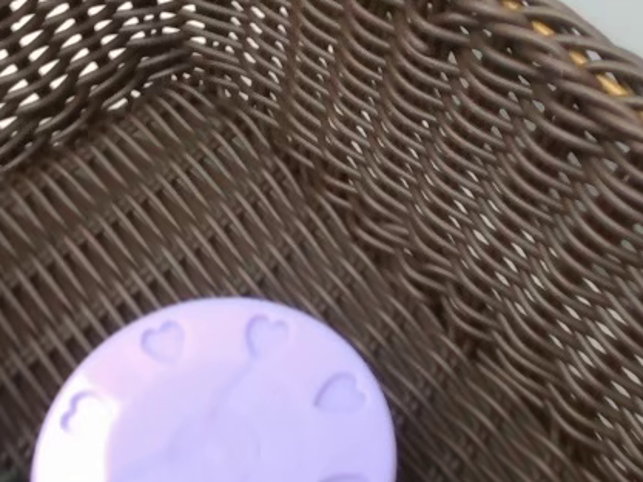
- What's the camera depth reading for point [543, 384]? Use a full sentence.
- The distance between the lens and point [543, 384] is 25 cm.
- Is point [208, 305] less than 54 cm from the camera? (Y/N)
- Y.
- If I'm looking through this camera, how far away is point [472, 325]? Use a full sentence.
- The estimated depth of point [472, 325] from the camera is 26 cm.
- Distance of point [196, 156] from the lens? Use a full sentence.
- The z-distance from the camera to point [196, 156] is 29 cm.
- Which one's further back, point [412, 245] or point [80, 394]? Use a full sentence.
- Measured from the camera, the farther of point [412, 245] and point [80, 394] is point [412, 245].
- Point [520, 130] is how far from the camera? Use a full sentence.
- The depth of point [520, 130] is 22 cm.
